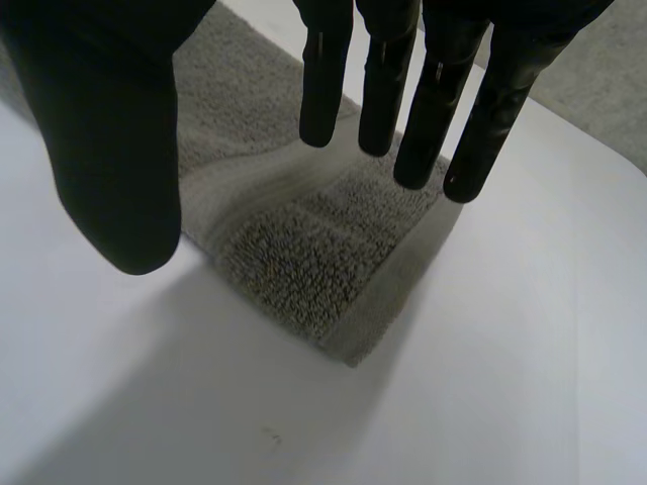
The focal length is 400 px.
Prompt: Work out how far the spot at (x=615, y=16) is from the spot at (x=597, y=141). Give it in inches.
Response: Roughly 6.5 inches.

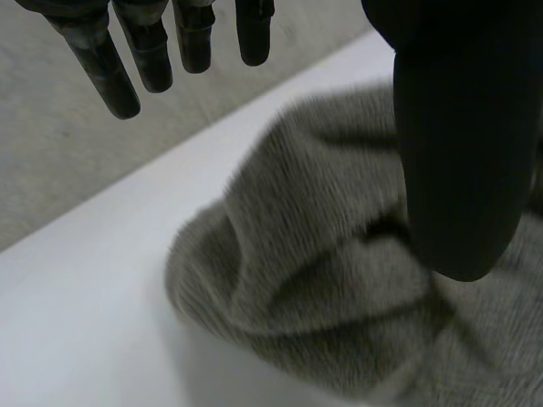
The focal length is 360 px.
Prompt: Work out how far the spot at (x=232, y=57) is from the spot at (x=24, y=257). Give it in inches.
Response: Roughly 17.3 inches.

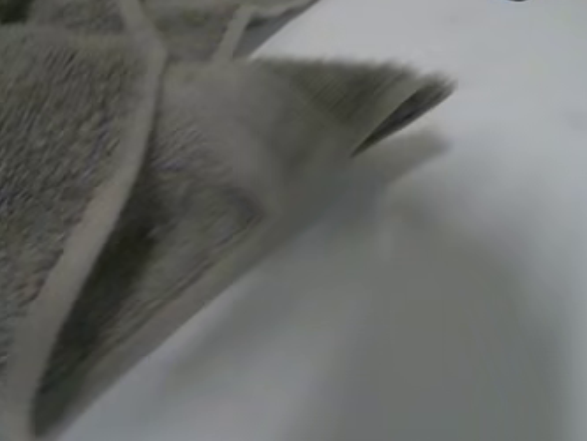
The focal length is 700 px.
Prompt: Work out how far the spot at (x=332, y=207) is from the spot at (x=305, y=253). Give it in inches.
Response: Roughly 0.9 inches.

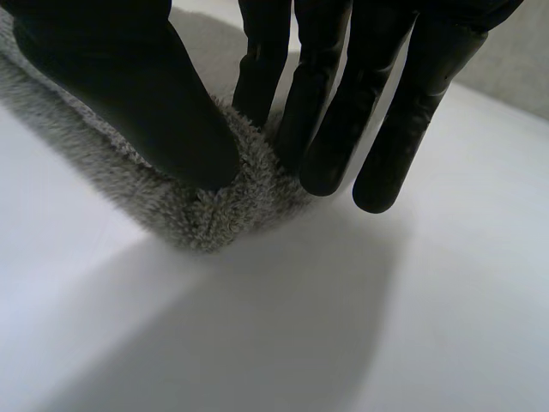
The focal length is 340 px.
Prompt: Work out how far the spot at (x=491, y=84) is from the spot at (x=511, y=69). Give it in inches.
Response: Roughly 1.3 inches.

